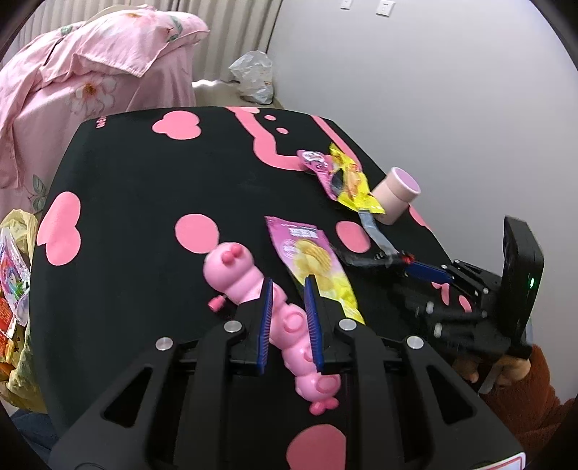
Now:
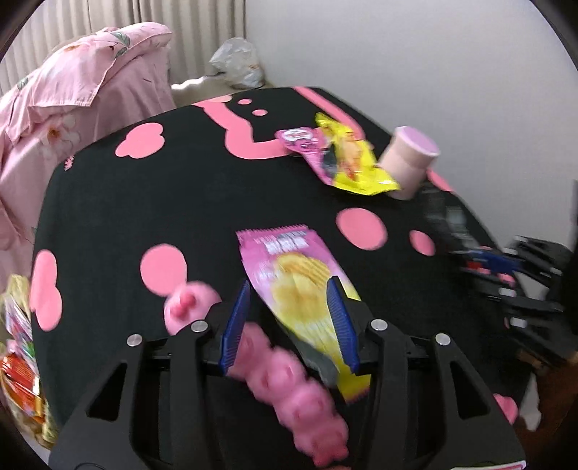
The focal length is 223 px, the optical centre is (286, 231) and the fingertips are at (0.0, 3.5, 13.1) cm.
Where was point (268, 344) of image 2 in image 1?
[286, 301]
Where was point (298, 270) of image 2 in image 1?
[311, 253]
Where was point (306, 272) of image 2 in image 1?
[316, 255]
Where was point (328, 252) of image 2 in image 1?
[330, 248]
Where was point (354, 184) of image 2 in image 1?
[352, 204]
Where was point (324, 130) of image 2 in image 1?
[335, 158]
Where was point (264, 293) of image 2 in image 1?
[288, 260]
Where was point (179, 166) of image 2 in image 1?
[214, 157]
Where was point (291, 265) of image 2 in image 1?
[306, 248]
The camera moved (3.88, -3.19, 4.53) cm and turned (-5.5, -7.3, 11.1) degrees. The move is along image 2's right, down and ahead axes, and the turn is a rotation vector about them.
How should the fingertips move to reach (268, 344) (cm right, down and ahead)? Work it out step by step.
In image 1: (286, 301)
Lens distortion: too large to triangulate
Depth by eye ≈ 11.5 cm
Right of the camera ≈ -1.0 cm
Down from the camera ≈ 6.4 cm
From the fingertips = (right, down, depth) - fingertips = (-1.0, 6.4, 11.5) - (0.0, 3.5, 13.1) = (-1.0, 2.9, -1.6) cm
Is that point where the fingertips would close? no
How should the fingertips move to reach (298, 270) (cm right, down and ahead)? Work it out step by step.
In image 1: (311, 253)
Lens distortion: small
With the camera's turn undone = (311, 253) rotated by (5.5, 7.3, -11.1) degrees = (342, 224)
Parallax in y = 224 - 270 = -46 px
Pixels from centre = 224 - 231 = -7 px
Depth = (focal length × move down - pixels from centre × move ahead) / parallax = (223 × (-3.19) - (-7) × 4.53) / (-46) = (-711.37 - (-31.71)) / (-46) = -679.66 / (-46) = 14.8 cm
Right of the camera ≈ 0.9 cm
Down from the camera ≈ 2.7 cm
From the fingertips = (right, down, depth) - fingertips = (0.9, 2.7, 14.8) - (0.0, 3.5, 13.1) = (0.9, -0.8, 1.7) cm
Is that point where the fingertips would close? no
